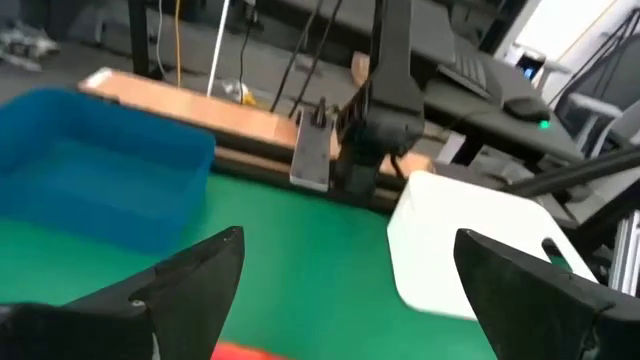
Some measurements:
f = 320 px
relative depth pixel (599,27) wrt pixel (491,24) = -508mm
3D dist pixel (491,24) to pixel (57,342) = 3309mm
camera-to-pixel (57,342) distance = 39mm
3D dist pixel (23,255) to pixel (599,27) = 3079mm
